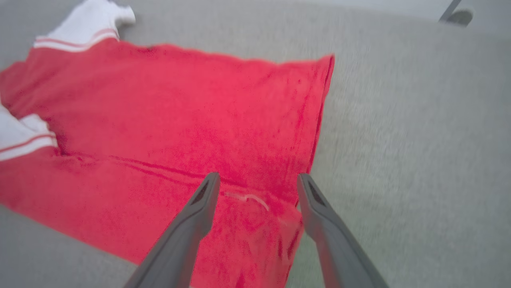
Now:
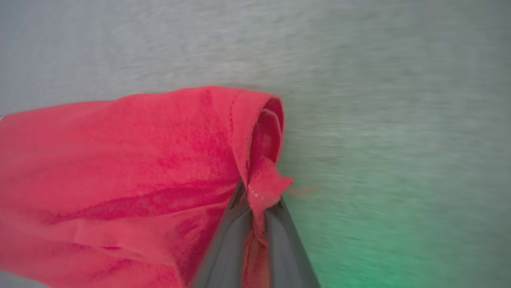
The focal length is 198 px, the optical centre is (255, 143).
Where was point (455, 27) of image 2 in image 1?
[441, 173]
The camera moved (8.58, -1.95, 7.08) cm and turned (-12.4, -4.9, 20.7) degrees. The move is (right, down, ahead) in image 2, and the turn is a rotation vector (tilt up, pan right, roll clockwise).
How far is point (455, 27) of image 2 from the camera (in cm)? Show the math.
In image 1: (441, 173)
Lens distortion: too large to triangulate
Depth by eye ≈ 8.4 cm
